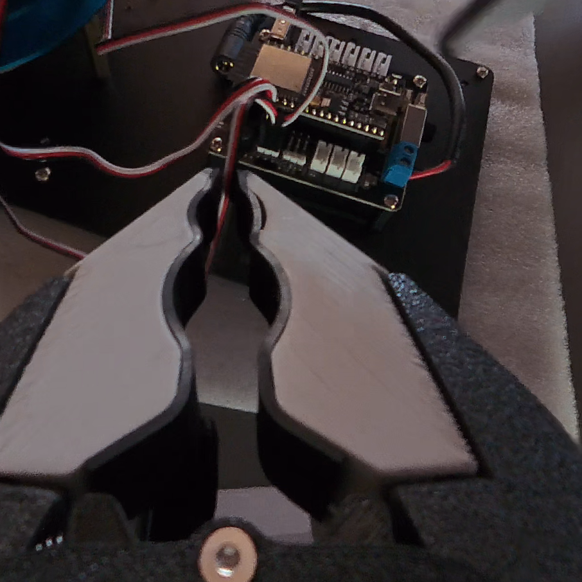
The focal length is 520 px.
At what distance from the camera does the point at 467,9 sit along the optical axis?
0.122m

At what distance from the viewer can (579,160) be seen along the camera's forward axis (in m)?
0.231

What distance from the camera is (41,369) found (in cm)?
7.5

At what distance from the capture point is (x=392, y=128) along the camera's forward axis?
7.17 inches

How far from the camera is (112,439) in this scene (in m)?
0.068

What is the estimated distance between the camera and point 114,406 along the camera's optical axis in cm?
7.2

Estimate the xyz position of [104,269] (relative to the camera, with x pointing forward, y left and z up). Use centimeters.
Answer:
(9.3, 3.5, 0.4)

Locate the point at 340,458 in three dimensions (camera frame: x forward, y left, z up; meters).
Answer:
(0.070, -0.006, -0.021)

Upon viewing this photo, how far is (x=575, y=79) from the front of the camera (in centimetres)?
24.6

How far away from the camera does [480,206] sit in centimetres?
21.1

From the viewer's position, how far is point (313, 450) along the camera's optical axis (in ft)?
0.236

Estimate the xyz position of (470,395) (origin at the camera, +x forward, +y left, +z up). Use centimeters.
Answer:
(7.9, -2.5, -1.4)
